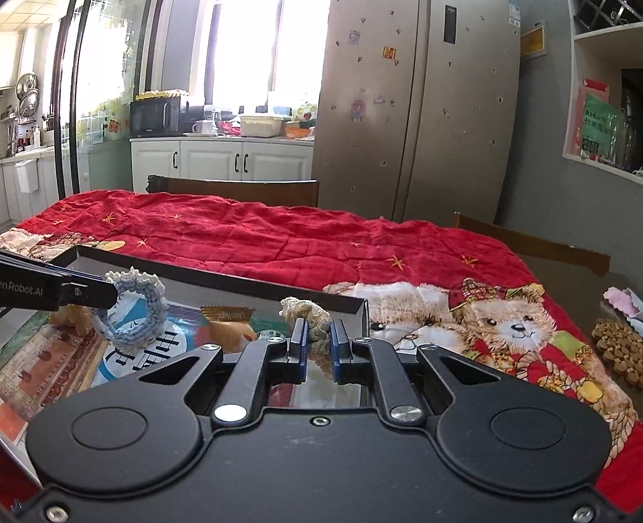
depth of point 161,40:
1.68 metres
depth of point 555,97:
0.82 metres
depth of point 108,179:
1.72 metres
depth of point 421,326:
0.27 metres
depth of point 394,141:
1.20 metres
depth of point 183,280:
0.25 metres
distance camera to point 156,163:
1.74 metres
